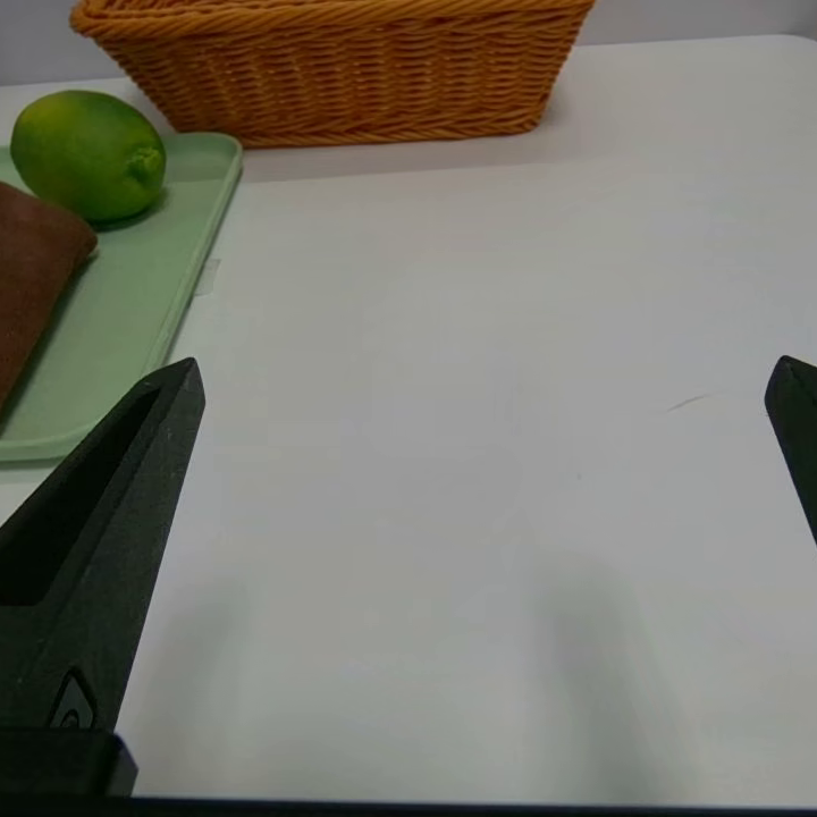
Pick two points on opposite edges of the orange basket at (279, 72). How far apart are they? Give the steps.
Physical size: about 24.4 cm
Opposite edges: (126, 73), (557, 73)
Apparent size = 557 - 126 = 431 px
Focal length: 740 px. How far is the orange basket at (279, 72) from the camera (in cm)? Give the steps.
Depth = focal length * physical size / apparent size = 740 * 24.4 / 431 = 41.9 cm
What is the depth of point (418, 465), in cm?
24.2
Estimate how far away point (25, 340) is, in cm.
28.5
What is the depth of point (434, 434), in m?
0.25
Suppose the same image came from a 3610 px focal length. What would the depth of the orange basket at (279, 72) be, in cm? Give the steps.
Depth = focal length * physical size / apparent size = 3610 * 24.4 / 431 = 204.4 cm
